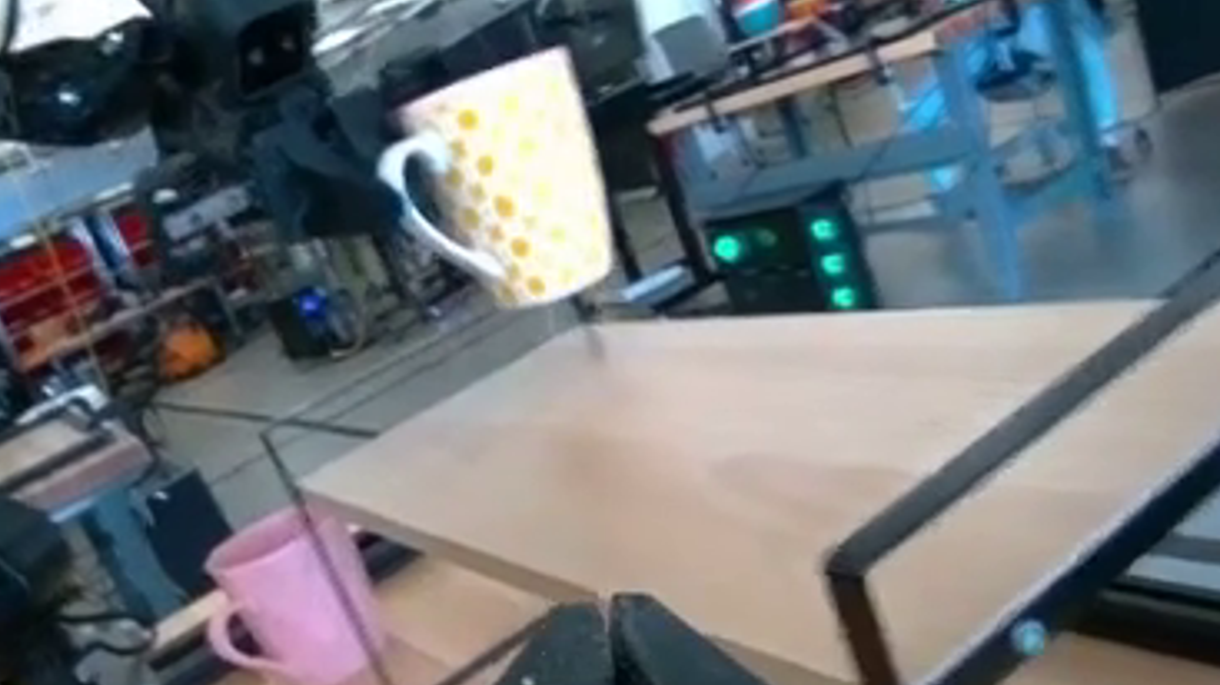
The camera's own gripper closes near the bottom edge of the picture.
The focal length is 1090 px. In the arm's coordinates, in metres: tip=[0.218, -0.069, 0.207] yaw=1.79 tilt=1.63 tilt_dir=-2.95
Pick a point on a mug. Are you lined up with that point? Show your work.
Mug: pixel (513, 171)
Going straight down, the gripper lands: below the image
Gap right in the image ~ 0.015 m
Gap up in the image ~ 0.425 m
Image right, in the arm's axes = (cos(yaw), sin(yaw)) = (cos(1.79), sin(1.79)) = (-0.217, 0.976)
Image up, in the arm's axes = (-sin(yaw), cos(yaw)) = (-0.976, -0.217)
Move = gap right * image right + gap up * image up = 0.015 * (-0.217, 0.976) + 0.425 * (-0.976, -0.217) = (-0.418, -0.078) m
New position = tip + move = (0.218, -0.069) + (-0.418, -0.078) = (-0.200, -0.147) m
Distance to move = sqrt((-0.418)**2 + (-0.078)**2) = 0.425 m
Lined up (within 0.02 m)? 0.425 >= 0.02, so no
